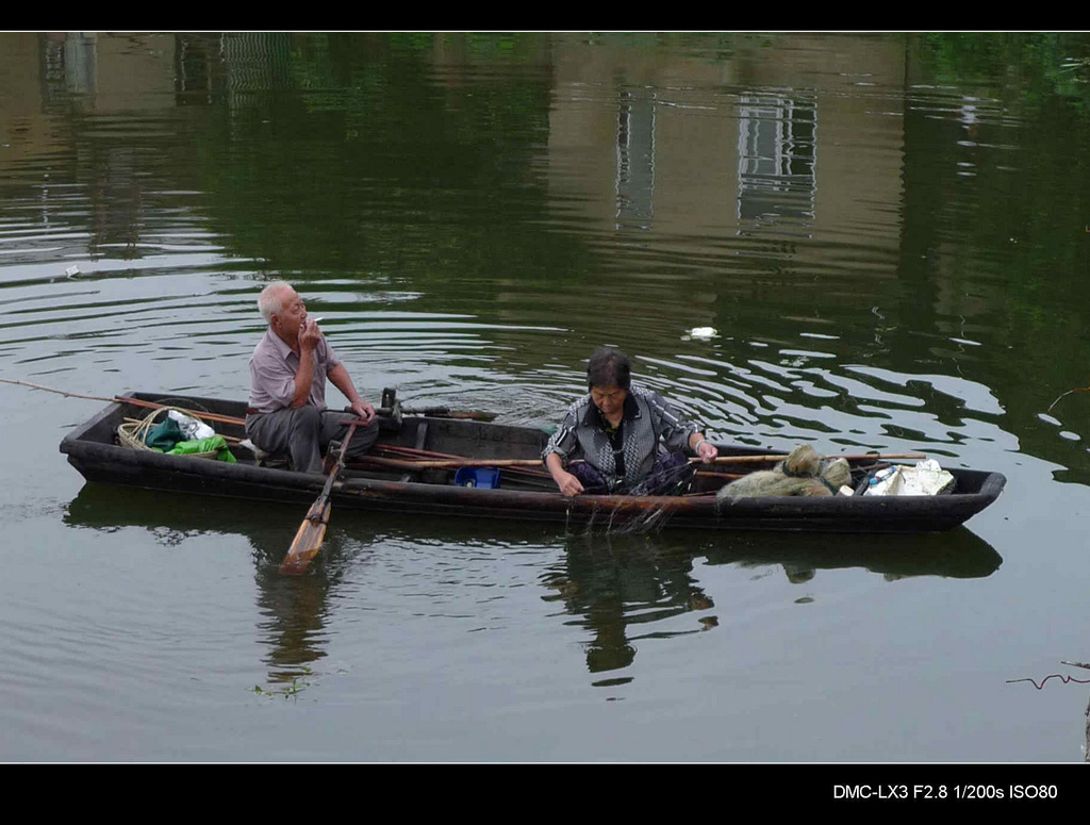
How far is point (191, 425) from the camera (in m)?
18.937
